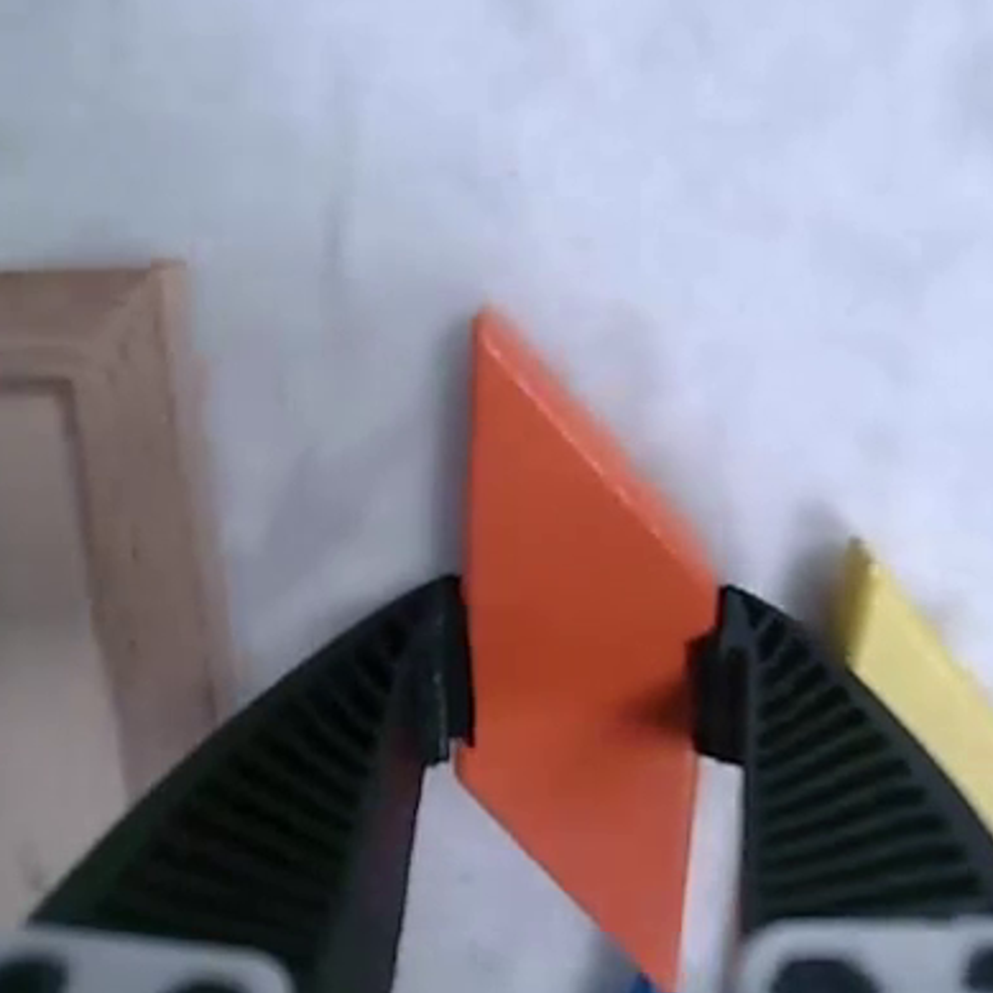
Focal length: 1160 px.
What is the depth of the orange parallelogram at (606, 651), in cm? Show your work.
Actual size ≈ 2.2 cm
Opposite edges: (472, 646), (684, 655)
Size in pixels = √((684 - 472)² + (655 - 646)²) = 212 px
Depth = focal length · actual size / size in pixels = 1160 · 2.2 / 212 = 12.0 cm
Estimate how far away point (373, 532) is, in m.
0.125
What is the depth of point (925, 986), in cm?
7.3
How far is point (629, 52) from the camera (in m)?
0.109
